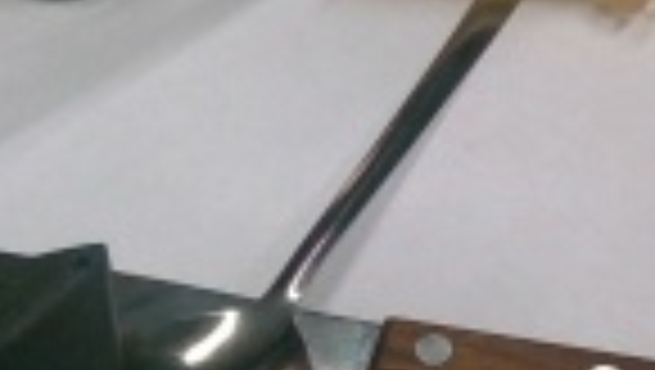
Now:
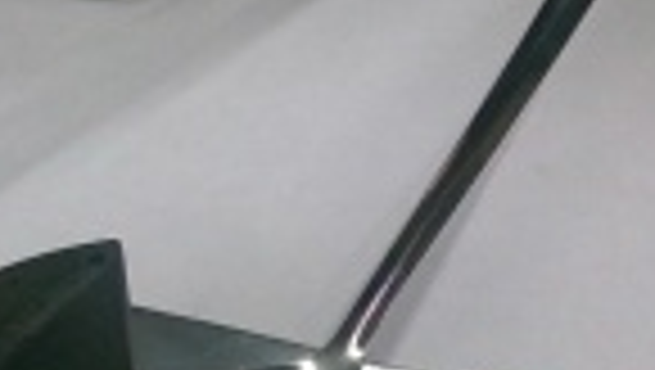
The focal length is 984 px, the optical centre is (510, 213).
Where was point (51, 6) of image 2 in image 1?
[9, 8]
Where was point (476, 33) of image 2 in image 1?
[411, 28]
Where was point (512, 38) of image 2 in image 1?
[445, 32]
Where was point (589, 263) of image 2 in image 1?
[512, 226]
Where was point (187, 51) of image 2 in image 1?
[137, 47]
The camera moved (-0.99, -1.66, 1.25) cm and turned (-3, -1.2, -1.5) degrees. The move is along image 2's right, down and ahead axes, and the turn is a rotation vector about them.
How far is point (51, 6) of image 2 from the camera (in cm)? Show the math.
Same point in image 1: (9, 8)
Lens distortion: small
Without the rotation = (9, 8) rotated by (3, 1.2, 1.5) degrees = (35, -57)
Shift in y = -57 - 6 = -63 px
Pixels from centre = -57 - 213 = -270 px
Depth = (focal length * move down - pixels from centre * move ahead) / shift = (984 * (-1.66) - (-270) * 1.25) / (-63) = (-1633.44 - (-337.5)) / (-63) = -1295.94 / (-63) = 20.6 cm
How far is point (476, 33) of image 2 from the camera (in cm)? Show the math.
Same point in image 1: (411, 28)
Lens distortion: small
Without the rotation = (411, 28) rotated by (3, 1.2, 1.5) degrees = (436, -28)
Shift in y = -28 - 33 = -61 px
Pixels from centre = -28 - 213 = -241 px
Depth = (focal length * move down - pixels from centre * move ahead) / shift = (984 * (-1.66) - (-241) * 1.25) / (-61) = (-1633.44 - (-301.25)) / (-61) = -1332.19 / (-61) = 21.8 cm
